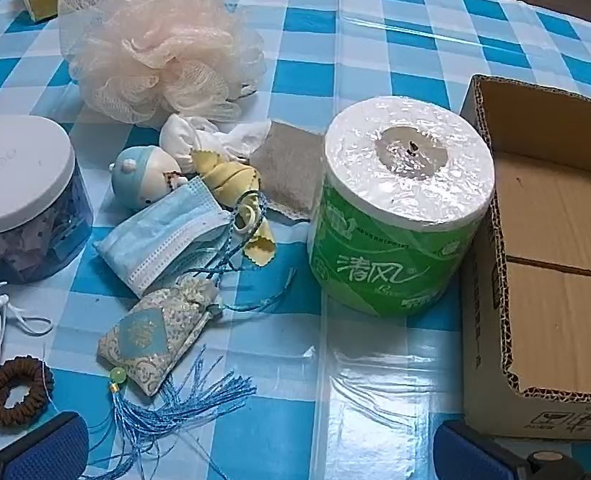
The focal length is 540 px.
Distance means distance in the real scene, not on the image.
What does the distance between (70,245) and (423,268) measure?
229mm

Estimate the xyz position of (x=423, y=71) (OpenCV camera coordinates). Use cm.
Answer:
(12.9, -17.1, 51.4)

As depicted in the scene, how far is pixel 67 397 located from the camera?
29.0 cm

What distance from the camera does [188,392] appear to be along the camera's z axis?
29.9cm

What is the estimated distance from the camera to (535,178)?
409mm

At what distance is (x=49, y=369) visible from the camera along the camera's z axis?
293 millimetres

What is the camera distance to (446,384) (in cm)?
31.2

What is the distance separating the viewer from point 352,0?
601 millimetres

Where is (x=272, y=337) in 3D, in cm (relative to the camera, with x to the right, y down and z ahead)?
(-1.4, 5.9, 32.5)

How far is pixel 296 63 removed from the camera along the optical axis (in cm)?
50.6

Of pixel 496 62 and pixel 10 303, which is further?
pixel 496 62

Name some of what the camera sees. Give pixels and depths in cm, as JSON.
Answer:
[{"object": "toilet paper roll", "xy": [401, 206], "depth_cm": 26.5}, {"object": "cardboard box", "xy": [578, 423], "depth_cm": 26.1}]

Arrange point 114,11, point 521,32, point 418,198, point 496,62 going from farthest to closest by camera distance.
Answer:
1. point 521,32
2. point 496,62
3. point 114,11
4. point 418,198

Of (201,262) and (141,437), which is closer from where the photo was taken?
(141,437)

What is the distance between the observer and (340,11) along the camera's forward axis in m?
0.578

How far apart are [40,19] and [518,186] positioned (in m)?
0.544

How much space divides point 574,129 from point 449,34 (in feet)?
0.752

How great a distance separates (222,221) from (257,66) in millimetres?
149
